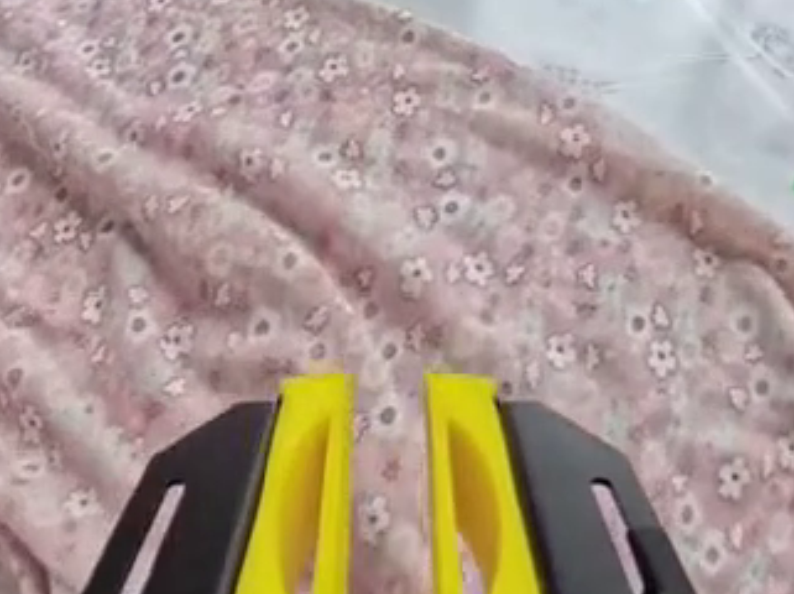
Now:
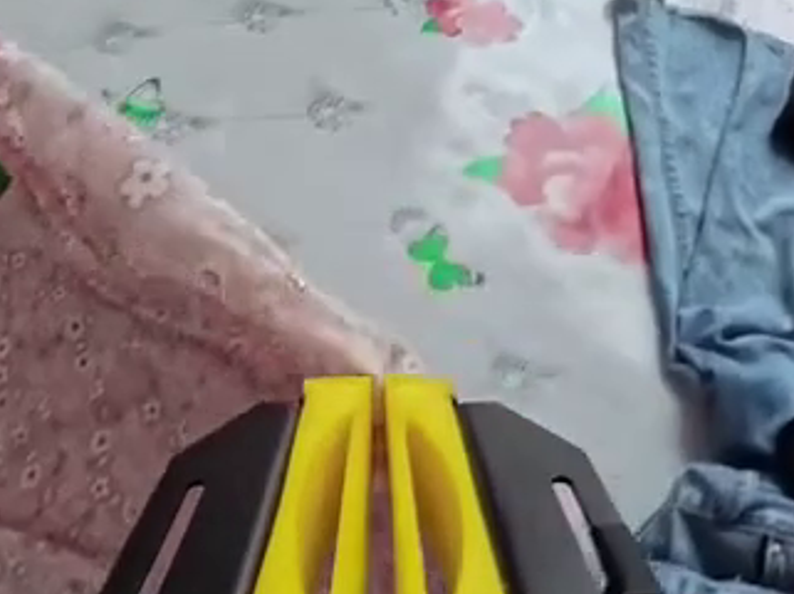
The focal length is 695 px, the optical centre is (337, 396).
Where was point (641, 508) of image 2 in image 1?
out of view
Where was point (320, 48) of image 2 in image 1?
out of view
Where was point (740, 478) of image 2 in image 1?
out of view
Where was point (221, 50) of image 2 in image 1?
out of view
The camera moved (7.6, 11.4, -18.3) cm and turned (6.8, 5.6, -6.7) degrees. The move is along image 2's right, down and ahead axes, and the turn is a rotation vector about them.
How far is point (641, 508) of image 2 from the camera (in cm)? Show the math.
Match in image 1: out of view, so can't triangulate
Depth ≈ 35.7 cm
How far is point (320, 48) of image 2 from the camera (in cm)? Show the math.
Match in image 1: out of view, so can't triangulate
Depth ≈ 46.2 cm
